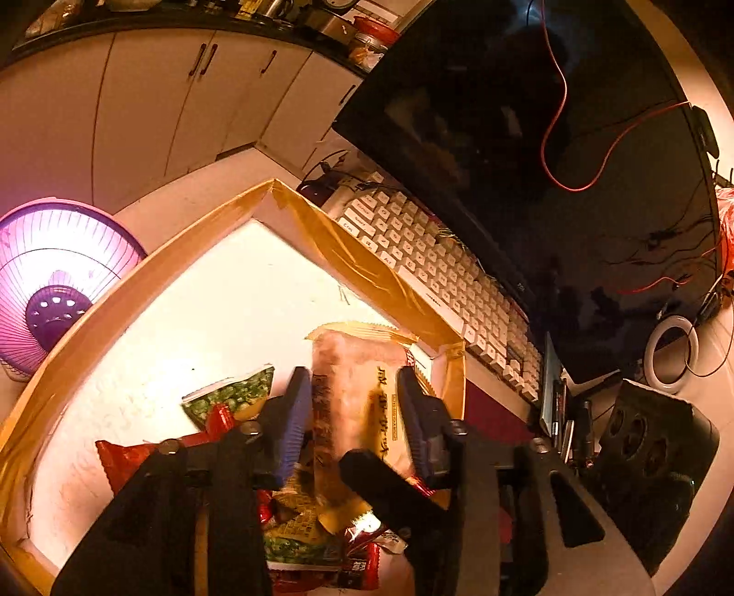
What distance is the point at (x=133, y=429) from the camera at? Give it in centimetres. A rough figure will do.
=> approx. 10cm
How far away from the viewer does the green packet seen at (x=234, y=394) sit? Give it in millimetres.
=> approx. 124mm
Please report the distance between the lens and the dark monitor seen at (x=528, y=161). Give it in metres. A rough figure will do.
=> approx. 0.26m
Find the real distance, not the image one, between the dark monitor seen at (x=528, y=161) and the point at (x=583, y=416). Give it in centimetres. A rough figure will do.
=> approx. 46cm
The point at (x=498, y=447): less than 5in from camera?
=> yes
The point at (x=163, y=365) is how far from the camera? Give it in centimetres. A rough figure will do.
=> approx. 13cm
